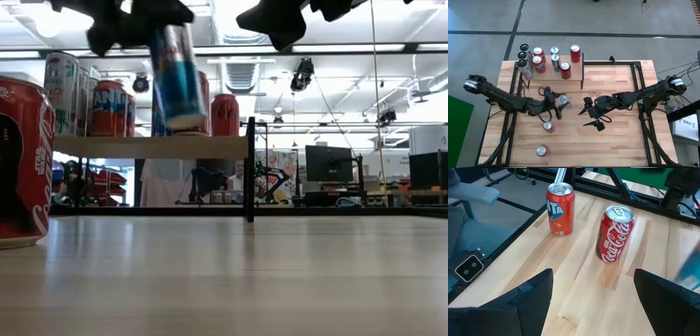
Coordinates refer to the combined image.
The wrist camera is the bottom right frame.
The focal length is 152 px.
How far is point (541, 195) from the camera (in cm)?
214.6
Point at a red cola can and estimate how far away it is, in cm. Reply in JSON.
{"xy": [614, 233], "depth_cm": 28.8}
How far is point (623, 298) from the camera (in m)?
0.308
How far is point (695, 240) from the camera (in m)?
0.436
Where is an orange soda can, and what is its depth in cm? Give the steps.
Pixel: (559, 209)
Edges: (560, 182), (560, 234)
Size in pixels = 234 - 182 = 52 px
Actual size ≈ 12.5 cm
Depth = focal length × actual size / size in pixels = 152 × 12.5 / 52 = 36.5 cm
